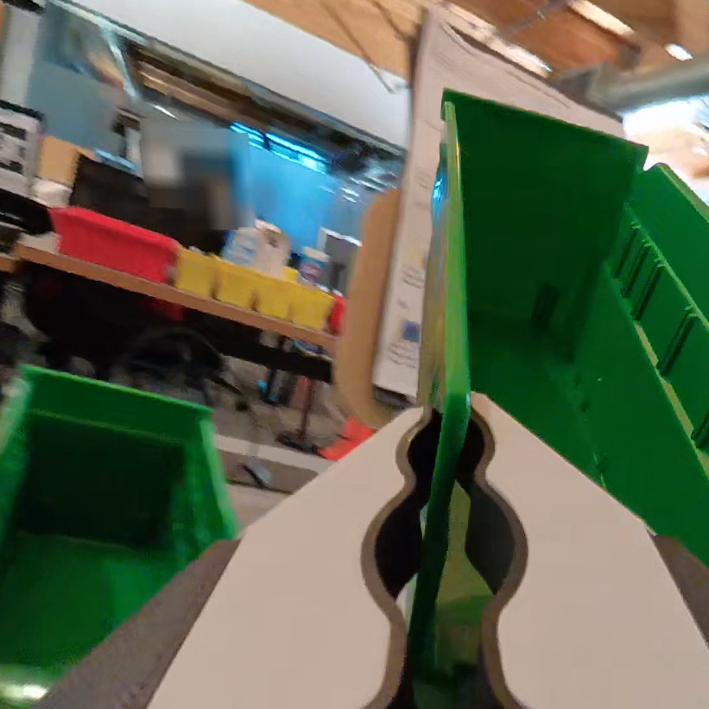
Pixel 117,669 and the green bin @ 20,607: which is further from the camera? The green bin @ 20,607 is the more distant one.
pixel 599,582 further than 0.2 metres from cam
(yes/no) no
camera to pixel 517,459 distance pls Close to 10.6 centimetres.
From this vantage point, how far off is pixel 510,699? About 6.5 centimetres.
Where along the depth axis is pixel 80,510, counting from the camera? Roughly 46.5 centimetres.
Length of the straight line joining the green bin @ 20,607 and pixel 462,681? 32.9 centimetres
